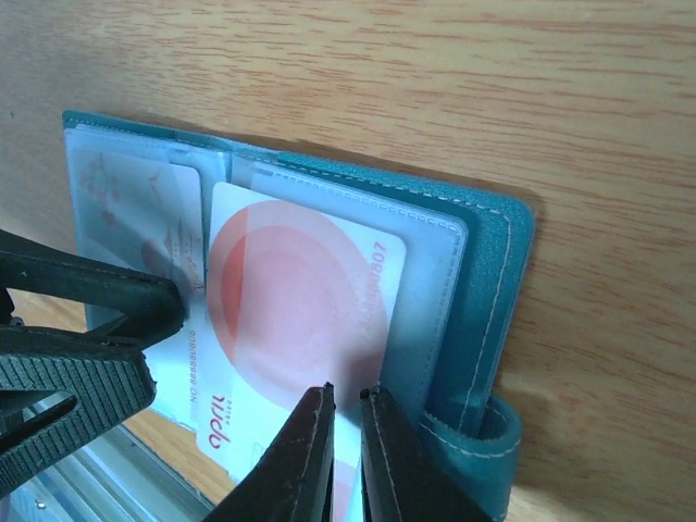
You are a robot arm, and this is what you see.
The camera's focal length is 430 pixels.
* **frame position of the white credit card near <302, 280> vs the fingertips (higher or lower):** Higher.
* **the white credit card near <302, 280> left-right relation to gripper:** Left.
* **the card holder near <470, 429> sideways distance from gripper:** Right 1.0 inches.
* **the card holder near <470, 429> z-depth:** 3.4 inches.
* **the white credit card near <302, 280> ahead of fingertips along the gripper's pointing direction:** 0.6 inches.
